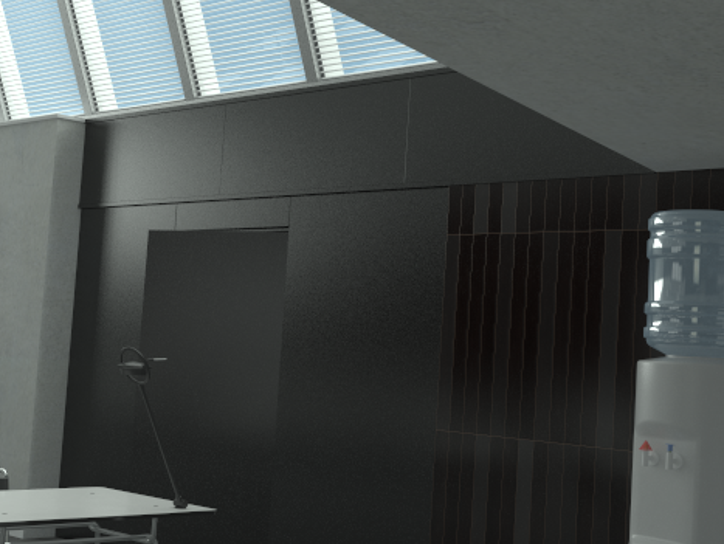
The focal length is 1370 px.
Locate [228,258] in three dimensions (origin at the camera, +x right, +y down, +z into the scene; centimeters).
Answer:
(-70, -7, 720)

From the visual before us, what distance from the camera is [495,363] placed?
597cm

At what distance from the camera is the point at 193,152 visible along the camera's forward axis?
7.57 meters

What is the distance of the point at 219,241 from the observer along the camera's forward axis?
7232mm

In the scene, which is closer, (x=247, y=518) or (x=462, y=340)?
(x=462, y=340)

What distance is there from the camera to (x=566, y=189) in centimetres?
579

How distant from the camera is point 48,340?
815 centimetres

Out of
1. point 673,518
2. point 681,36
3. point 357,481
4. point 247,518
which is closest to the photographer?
point 681,36

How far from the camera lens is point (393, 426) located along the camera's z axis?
6.38m

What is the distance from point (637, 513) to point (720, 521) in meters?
0.31

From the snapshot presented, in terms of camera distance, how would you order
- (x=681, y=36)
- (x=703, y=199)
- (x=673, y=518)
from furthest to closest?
(x=703, y=199) > (x=673, y=518) > (x=681, y=36)

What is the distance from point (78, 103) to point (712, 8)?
5.40 meters

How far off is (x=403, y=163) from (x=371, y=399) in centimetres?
112

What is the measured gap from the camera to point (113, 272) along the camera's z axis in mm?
8010

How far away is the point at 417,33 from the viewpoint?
433cm

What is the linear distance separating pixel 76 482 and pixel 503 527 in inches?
125

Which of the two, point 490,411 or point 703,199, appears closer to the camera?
point 703,199

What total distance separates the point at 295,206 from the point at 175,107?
1.19 m

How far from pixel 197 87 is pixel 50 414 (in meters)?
2.18

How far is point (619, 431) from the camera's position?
552cm

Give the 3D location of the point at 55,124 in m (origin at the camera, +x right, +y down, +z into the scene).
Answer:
(-1.86, -0.89, 8.22)

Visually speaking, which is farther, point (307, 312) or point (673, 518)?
point (307, 312)

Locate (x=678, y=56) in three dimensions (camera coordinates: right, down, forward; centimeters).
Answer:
(95, -65, 419)
